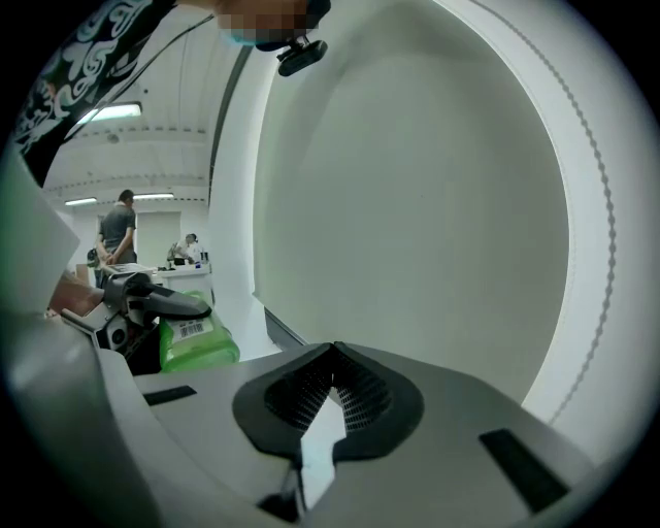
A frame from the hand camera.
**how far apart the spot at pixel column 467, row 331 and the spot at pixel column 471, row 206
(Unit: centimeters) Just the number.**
12.7

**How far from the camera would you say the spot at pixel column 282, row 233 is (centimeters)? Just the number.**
41.2

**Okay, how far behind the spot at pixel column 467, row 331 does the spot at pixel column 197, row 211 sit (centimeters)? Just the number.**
319.6

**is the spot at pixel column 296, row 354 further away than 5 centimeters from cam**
Yes

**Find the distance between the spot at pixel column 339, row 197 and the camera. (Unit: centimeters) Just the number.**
24.6

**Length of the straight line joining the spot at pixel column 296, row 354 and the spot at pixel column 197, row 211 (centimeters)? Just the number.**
505.5

